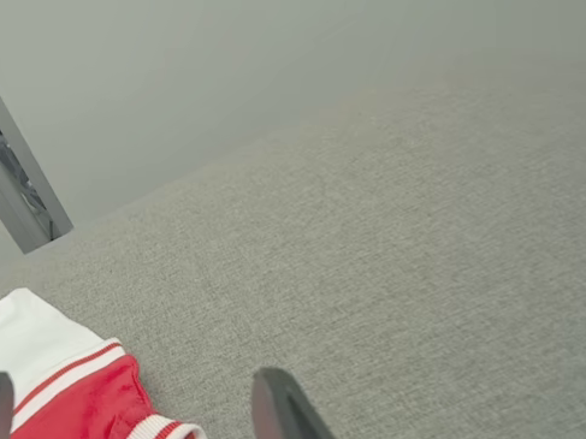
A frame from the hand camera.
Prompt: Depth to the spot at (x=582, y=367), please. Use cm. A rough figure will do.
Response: It's roughly 19 cm from the lens.

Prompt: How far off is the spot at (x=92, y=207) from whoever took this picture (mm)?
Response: The camera is 682 mm from the spot at (x=92, y=207).

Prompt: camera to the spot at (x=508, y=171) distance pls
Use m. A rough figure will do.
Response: It's 0.29 m away.

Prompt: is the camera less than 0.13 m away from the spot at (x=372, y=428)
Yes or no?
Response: no

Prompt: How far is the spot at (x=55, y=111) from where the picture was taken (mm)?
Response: I'd estimate 623 mm.

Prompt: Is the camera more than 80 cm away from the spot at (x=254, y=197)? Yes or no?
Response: no

